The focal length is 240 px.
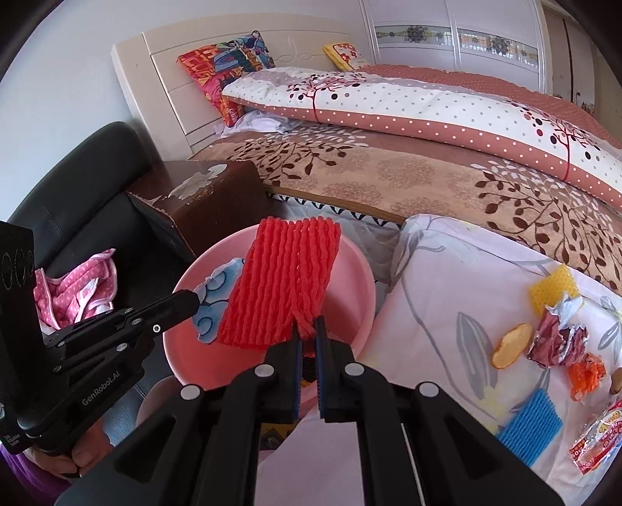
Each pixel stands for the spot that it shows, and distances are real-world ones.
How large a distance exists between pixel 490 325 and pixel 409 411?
18.5 cm

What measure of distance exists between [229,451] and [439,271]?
25.4cm

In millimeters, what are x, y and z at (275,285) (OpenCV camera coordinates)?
(-19, 12, 135)

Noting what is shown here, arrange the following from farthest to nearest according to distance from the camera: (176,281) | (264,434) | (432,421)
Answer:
(176,281) > (264,434) > (432,421)

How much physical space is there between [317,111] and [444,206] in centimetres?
41.2

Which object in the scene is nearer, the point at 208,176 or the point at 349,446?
the point at 349,446

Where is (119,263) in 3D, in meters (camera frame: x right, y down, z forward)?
(-0.572, -0.003, 0.555)

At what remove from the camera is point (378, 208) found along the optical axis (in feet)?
1.116

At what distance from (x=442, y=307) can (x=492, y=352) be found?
0.232ft

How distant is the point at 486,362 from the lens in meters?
0.159

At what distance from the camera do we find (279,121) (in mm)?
633

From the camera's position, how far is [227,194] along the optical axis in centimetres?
37.2

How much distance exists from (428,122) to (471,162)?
4.90 inches

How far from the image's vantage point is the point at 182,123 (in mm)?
690

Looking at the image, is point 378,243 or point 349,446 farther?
point 378,243

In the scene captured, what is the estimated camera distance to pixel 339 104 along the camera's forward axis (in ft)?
1.563

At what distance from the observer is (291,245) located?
0.148m

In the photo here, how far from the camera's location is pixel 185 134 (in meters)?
0.721

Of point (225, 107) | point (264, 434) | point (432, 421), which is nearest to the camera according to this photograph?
point (432, 421)

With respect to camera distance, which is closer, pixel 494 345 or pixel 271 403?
pixel 271 403

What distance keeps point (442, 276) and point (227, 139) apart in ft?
2.612

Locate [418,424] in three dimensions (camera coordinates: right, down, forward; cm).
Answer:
(3.4, 5.0, 5.7)

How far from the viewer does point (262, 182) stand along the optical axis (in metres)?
0.467
